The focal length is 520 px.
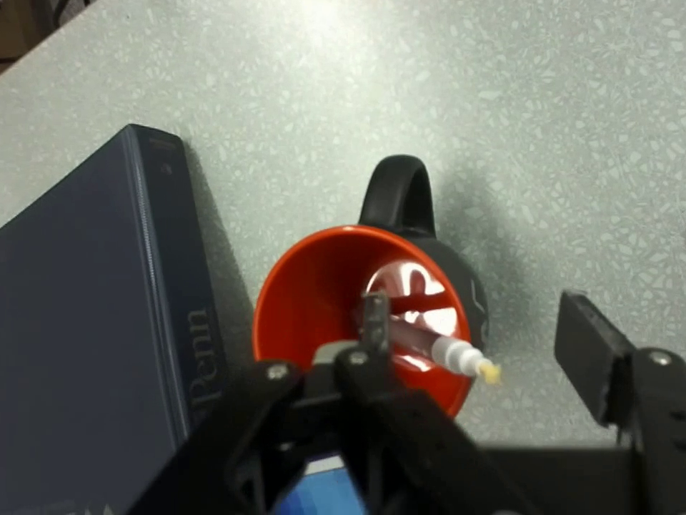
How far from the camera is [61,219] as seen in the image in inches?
13.24

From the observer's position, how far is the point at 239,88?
31.6 centimetres

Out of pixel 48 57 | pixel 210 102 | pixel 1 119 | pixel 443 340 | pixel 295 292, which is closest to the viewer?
pixel 443 340

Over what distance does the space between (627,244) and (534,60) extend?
0.096m

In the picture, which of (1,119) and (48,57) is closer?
(48,57)

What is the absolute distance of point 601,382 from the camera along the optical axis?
0.133 m

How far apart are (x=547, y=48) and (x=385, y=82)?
8.2cm

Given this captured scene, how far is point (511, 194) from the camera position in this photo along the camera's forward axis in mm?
252

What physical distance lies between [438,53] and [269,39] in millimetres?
102

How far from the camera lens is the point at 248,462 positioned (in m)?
0.093

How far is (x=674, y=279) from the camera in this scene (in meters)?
0.225

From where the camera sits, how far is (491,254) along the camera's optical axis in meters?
0.259

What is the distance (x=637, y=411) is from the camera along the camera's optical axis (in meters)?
0.095

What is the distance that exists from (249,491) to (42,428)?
1.006ft

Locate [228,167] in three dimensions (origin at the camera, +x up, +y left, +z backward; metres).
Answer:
(0.055, 0.069, -0.324)

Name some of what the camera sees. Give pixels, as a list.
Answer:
- mug [479, 340]

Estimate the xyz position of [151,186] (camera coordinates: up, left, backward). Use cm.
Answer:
(4.0, 10.6, -30.0)

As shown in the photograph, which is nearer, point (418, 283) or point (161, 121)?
point (418, 283)
